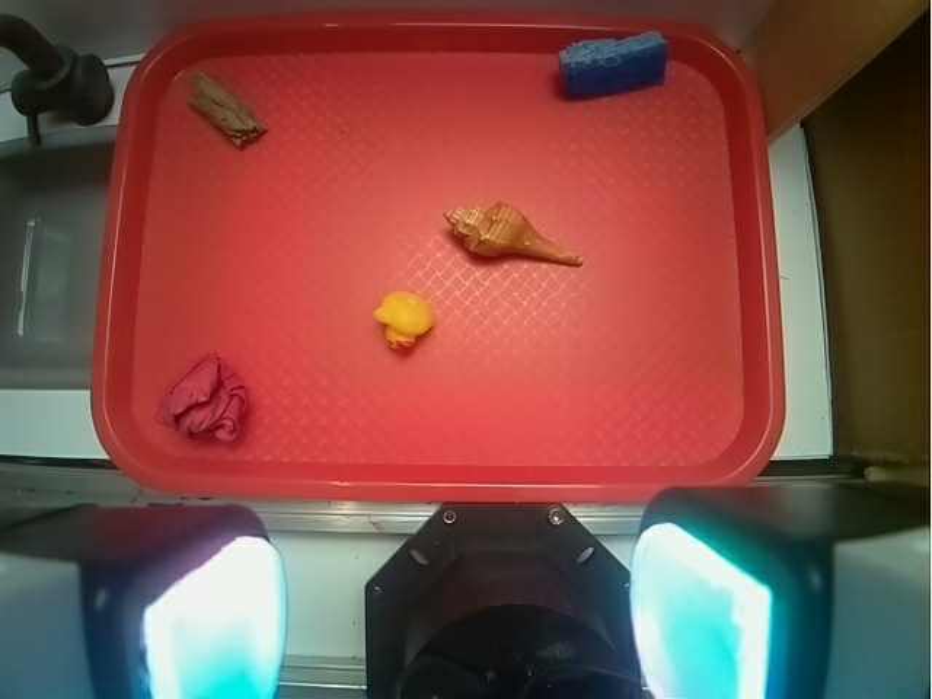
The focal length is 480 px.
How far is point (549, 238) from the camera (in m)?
0.309
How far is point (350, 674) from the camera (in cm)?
29.0
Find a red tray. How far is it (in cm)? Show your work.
Pixel: (437, 475)
Edge pixels: (103, 255), (774, 260)
Size in pixels = √((774 - 103)² + (260 - 255)²) = 671 px
Real size ≈ 42.7 cm
Depth = focal length × real size / size in pixels = 480 × 42.7 / 671 = 30.5 cm
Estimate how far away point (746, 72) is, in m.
0.305
